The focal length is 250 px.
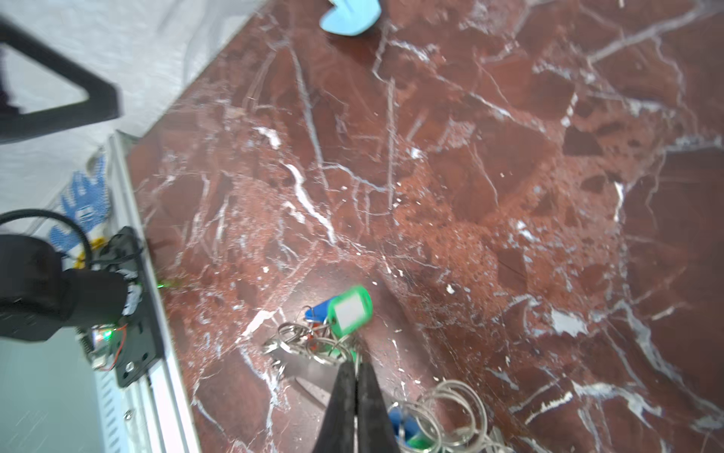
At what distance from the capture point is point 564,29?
0.229 metres

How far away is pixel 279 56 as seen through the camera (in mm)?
361

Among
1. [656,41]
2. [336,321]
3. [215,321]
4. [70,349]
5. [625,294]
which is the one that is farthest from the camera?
[70,349]

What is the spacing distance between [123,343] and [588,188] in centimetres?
51.3

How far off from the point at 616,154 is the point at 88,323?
0.534 metres

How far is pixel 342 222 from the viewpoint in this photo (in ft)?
0.861

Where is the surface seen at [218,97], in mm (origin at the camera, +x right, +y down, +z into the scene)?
(-204, -186, 389)

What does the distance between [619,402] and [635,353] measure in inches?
1.22

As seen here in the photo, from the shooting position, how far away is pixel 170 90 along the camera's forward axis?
19.14 inches

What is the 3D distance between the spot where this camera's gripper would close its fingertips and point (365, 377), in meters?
0.014

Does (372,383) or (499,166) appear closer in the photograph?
(372,383)

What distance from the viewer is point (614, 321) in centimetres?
17.1

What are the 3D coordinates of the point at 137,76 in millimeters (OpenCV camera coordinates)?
(-377, -250, 446)

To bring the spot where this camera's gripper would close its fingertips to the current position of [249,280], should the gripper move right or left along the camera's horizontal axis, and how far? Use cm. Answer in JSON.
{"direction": "left", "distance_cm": 11.6}

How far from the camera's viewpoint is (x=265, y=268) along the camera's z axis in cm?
28.3

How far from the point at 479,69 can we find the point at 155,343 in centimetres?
45.5

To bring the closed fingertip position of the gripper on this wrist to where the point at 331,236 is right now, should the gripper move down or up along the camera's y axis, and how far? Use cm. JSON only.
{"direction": "up", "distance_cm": 4.3}

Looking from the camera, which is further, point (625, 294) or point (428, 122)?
point (428, 122)

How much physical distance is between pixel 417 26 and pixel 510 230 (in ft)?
0.772

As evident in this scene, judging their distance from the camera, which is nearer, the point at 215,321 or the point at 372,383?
the point at 372,383

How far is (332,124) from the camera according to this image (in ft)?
0.976

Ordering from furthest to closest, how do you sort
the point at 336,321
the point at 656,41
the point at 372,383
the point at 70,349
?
the point at 70,349
the point at 656,41
the point at 336,321
the point at 372,383

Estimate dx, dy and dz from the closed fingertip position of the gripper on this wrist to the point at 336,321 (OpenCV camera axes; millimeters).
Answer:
(-8, 0, 55)

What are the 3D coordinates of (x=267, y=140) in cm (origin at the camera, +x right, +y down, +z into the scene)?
(-11.0, -10.6, 33.0)

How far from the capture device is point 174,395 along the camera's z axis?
287mm

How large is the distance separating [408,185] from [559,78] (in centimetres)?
15.2

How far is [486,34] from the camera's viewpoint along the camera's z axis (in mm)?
255
